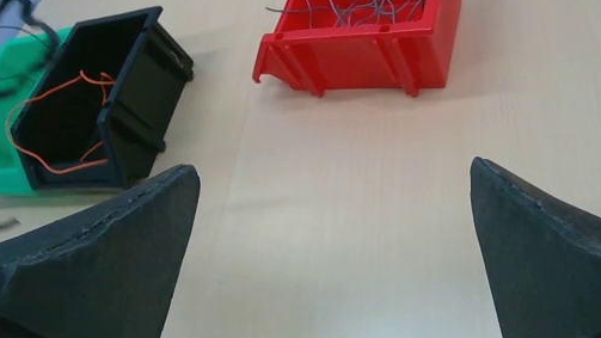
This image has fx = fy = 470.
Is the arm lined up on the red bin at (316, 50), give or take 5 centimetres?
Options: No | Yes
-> No
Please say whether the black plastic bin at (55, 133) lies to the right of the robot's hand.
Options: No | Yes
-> No
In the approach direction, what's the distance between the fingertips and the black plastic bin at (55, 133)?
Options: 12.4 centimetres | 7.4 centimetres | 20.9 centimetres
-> 20.9 centimetres
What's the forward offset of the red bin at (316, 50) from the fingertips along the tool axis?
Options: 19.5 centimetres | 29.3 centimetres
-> 19.5 centimetres
